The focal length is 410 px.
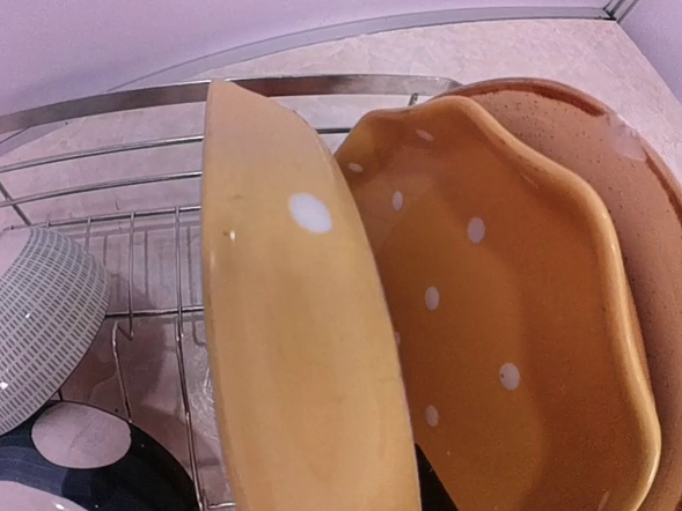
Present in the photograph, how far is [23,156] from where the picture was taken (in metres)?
0.251

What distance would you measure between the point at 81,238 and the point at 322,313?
0.811ft

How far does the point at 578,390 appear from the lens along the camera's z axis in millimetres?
75

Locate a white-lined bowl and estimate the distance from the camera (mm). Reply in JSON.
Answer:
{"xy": [31, 326], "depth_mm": 120}

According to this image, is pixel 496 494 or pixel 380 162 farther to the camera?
pixel 380 162

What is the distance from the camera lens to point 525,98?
0.096 m

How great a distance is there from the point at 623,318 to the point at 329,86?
15.7cm

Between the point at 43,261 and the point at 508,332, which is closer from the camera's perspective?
the point at 508,332

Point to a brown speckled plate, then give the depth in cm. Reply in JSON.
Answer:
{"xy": [667, 268], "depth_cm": 6.0}

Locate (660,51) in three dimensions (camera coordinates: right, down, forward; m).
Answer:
(0.524, -0.340, 0.469)

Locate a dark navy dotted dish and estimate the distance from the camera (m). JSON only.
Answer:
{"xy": [82, 478], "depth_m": 0.107}

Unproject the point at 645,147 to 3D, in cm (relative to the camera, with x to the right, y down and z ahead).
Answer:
(6.3, -2.3, 6.6)

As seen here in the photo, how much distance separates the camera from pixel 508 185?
0.093 meters

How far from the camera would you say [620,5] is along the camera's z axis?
19.26 inches

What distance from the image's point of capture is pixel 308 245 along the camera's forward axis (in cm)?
7.0

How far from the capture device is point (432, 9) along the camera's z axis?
39.1cm

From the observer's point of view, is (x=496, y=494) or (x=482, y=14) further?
(x=482, y=14)

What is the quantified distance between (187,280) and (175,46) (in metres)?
0.205

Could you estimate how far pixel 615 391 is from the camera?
6.3 cm

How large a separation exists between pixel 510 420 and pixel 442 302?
0.139 ft
